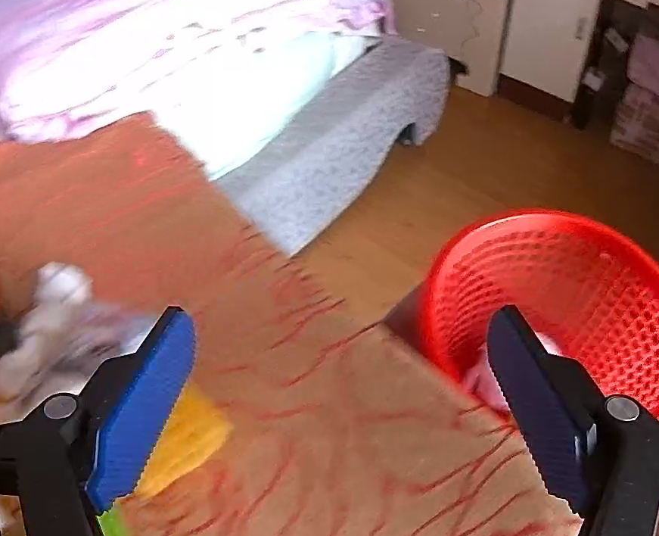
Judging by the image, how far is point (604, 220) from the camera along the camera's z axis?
108.4 centimetres

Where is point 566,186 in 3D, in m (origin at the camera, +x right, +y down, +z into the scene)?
(0.665, -0.210, 1.178)

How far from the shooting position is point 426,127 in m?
1.225

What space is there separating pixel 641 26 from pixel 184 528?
66.29 inches

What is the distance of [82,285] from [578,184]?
4.237ft

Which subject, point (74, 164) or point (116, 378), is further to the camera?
point (74, 164)

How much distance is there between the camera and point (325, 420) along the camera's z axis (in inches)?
7.99

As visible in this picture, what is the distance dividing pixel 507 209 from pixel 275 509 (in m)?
1.094

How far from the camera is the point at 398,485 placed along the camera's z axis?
0.182 m

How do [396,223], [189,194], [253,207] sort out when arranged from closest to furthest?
[189,194], [253,207], [396,223]

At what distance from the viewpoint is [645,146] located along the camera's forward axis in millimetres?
1224

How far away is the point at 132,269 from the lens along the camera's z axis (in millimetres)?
258

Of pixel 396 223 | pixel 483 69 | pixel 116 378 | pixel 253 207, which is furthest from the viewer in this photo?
pixel 483 69

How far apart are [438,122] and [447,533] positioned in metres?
1.359

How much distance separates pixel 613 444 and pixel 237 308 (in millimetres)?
202

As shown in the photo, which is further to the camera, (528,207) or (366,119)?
(528,207)

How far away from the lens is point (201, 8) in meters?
0.680

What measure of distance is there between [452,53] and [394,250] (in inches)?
34.36

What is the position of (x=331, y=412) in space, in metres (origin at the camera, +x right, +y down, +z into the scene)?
(0.001, 0.066, 0.205)

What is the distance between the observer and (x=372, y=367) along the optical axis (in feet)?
0.721

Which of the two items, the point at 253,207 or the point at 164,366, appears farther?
the point at 253,207

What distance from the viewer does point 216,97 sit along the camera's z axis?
0.756 metres

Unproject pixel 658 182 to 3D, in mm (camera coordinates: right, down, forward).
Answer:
(1022, -227, 1171)
